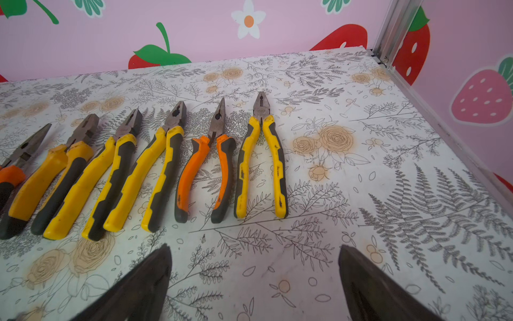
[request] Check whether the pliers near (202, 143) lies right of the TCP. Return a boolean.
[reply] false
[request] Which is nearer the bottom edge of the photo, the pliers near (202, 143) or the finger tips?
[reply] the finger tips
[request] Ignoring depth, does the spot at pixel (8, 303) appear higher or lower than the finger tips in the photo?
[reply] lower
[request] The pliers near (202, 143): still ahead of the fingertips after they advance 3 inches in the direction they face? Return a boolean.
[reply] true
